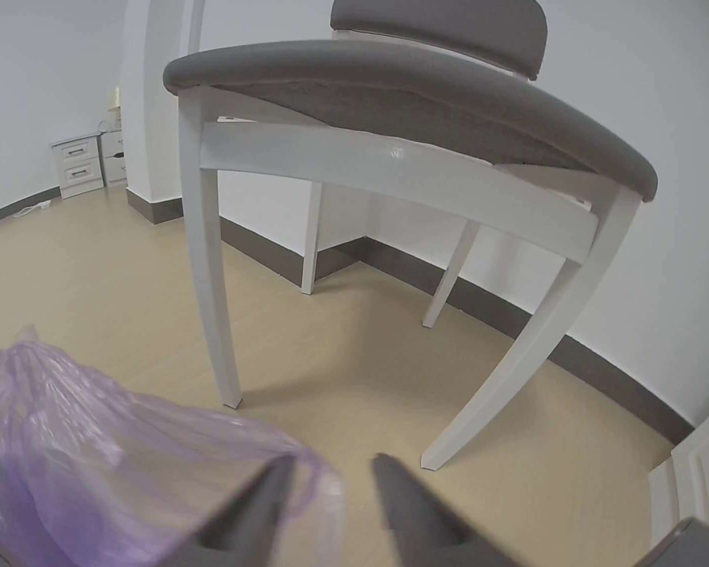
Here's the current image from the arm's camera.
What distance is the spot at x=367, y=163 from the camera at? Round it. About 7 in.
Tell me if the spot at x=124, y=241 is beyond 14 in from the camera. Yes.
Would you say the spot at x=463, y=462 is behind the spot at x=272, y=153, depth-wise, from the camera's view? Yes.
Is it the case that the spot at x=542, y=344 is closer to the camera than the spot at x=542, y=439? Yes.
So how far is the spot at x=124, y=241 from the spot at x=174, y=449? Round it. About 36 in.
